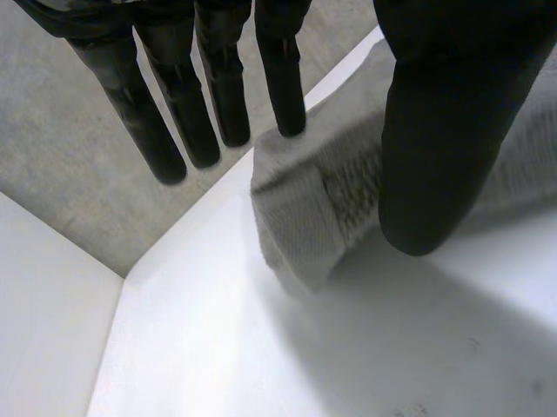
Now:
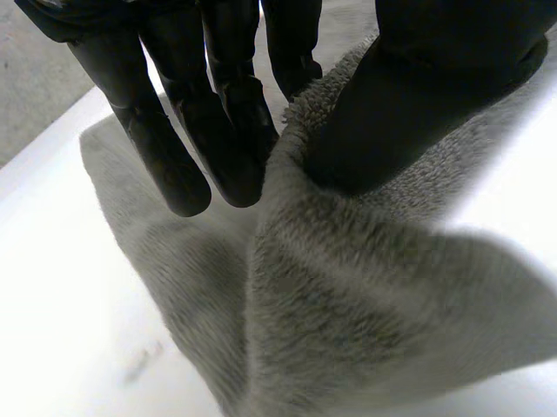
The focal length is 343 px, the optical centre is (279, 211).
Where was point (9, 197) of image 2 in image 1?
[211, 219]
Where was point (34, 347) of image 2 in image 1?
[244, 369]
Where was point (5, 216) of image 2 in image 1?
[209, 235]
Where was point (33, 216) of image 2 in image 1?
[233, 236]
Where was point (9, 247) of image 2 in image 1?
[213, 263]
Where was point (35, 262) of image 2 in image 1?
[238, 280]
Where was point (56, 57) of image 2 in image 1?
[252, 97]
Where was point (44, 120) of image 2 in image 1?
[238, 152]
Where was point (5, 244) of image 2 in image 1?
[210, 260]
